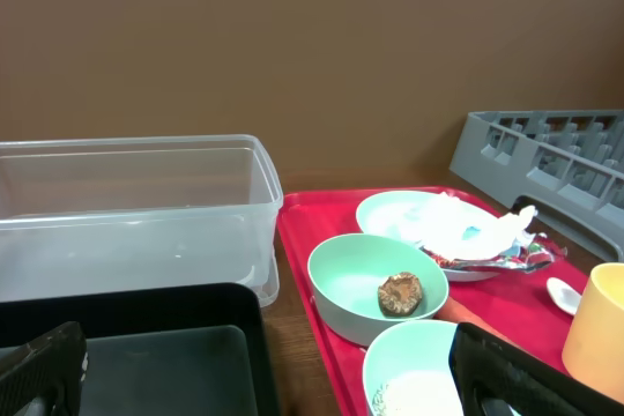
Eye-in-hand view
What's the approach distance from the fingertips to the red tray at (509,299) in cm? Looks like 22.1 cm.
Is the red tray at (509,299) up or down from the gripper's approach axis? You'd move down.
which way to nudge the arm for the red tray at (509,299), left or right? My answer: right.
